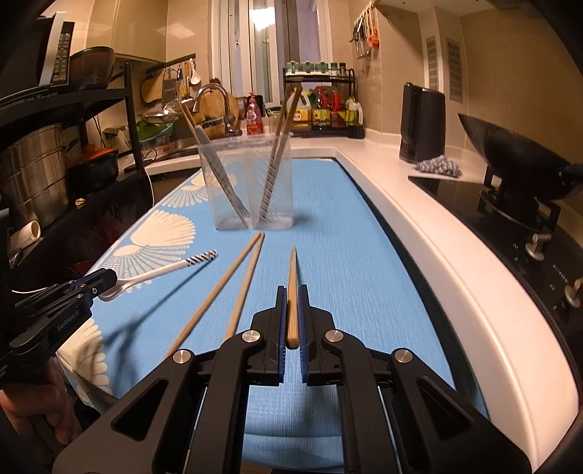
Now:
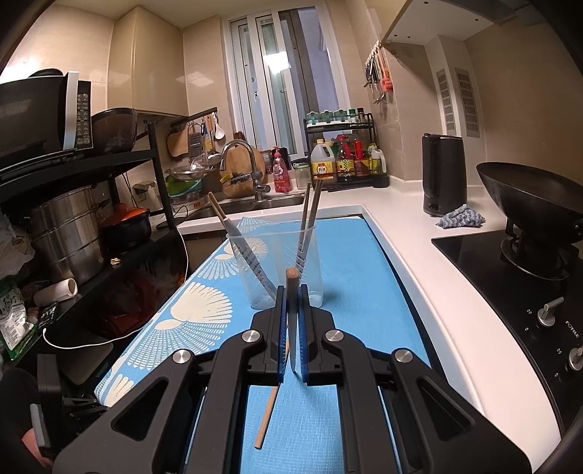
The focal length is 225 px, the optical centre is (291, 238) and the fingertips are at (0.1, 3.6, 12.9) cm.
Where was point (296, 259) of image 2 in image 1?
[266, 176]
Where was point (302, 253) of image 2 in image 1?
[273, 170]
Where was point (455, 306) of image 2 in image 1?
[439, 228]
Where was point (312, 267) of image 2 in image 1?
[284, 193]
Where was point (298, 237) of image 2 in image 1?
[270, 154]
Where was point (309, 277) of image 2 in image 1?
[280, 200]
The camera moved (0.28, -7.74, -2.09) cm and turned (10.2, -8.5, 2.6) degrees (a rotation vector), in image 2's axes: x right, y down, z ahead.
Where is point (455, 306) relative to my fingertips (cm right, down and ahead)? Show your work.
Match in image 1: (439, 228)
Lens distortion: too large to triangulate
Estimated depth: about 24.0 cm
Right of the camera: about 23.0 cm
Down from the camera: about 9.5 cm
From the fingertips = (right, down, depth) - fingertips = (23.0, 9.5, 24.0) - (0.1, 3.6, 12.9) = (22.9, 5.9, 11.1) cm
Would the fingertips close on that exact spot? no
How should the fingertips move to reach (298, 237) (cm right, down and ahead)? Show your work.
Match in image 1: (270, 154)
Lens distortion: too large to triangulate
Estimated depth: about 34.3 cm
Right of the camera = (x - centre x) * depth / focal length = (298 - 291) * 34.3 / 225 = 1.1 cm
Down from the camera = (y - centre y) * depth / focal length = (237 - 238) * 34.3 / 225 = -0.2 cm
From the fingertips = (right, down, depth) - fingertips = (1.1, -0.2, 34.3) - (0.1, 3.6, 12.9) = (1.0, -3.8, 21.4) cm
Would the fingertips close on that exact spot? no
